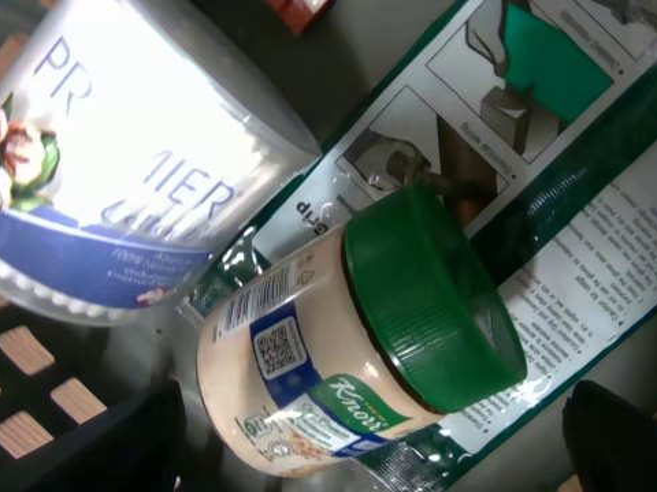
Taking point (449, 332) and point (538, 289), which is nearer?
point (449, 332)

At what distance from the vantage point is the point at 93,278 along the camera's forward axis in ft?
0.425

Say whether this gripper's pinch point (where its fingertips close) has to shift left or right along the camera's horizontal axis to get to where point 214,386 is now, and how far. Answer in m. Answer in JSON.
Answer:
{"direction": "left", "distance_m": 0.041}

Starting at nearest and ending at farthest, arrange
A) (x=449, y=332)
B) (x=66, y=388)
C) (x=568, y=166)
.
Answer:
(x=449, y=332)
(x=568, y=166)
(x=66, y=388)

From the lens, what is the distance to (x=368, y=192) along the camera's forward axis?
0.166 metres

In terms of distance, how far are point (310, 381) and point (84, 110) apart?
0.281 ft

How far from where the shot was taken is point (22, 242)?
12.1cm

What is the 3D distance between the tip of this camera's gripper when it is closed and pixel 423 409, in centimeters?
2.4

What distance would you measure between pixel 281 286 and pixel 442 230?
0.048 meters

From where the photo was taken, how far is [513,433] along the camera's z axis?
0.175 metres

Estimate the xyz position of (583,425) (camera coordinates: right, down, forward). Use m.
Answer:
(0.050, 0.036, 0.083)

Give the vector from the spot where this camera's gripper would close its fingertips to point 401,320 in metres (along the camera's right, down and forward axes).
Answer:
(0.009, -0.016, 0.010)

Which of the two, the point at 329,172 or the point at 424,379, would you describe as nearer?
the point at 424,379

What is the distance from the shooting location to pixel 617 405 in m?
0.074

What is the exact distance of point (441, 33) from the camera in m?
0.154

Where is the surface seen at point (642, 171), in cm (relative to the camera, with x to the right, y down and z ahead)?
(11.2, -2.7, 14.7)

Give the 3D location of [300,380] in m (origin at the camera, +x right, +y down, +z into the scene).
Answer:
(-0.007, 0.035, 0.116)

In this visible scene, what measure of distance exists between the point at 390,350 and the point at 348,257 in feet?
0.086

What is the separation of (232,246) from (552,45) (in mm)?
141

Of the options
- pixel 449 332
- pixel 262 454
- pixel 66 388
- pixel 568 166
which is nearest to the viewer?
pixel 449 332

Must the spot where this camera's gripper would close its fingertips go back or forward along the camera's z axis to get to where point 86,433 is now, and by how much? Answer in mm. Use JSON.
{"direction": "back", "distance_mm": 23}

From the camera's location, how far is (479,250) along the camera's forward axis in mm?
161

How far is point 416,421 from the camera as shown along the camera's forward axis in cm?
11.4

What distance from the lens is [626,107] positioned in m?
0.144

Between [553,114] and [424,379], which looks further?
[553,114]

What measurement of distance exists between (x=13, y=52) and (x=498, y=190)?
0.520ft

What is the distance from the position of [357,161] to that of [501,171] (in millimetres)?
52
